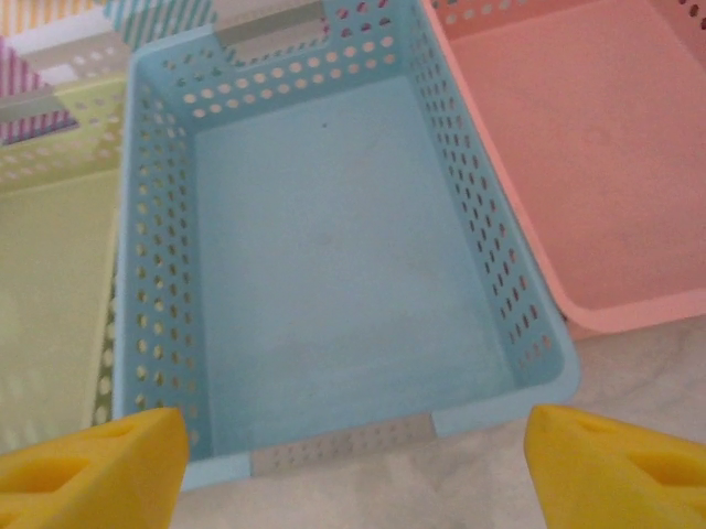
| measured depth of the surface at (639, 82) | 12.7in |
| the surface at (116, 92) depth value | 12.2in |
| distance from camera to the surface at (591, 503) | 2.7in |
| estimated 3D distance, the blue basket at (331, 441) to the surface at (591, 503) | 5.0in |
